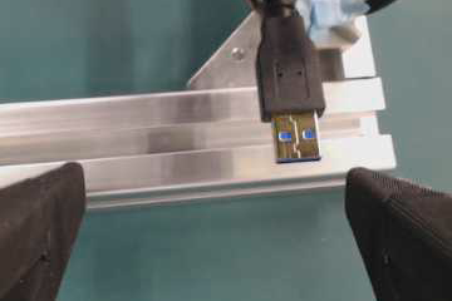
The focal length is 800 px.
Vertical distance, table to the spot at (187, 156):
1.1 in.
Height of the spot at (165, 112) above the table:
1.1 in.
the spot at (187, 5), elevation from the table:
0.0 in.
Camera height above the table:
9.9 in.
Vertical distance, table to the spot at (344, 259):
0.0 in.
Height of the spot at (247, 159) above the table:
1.1 in.
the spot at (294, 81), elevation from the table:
2.5 in.
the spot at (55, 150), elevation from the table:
1.1 in.
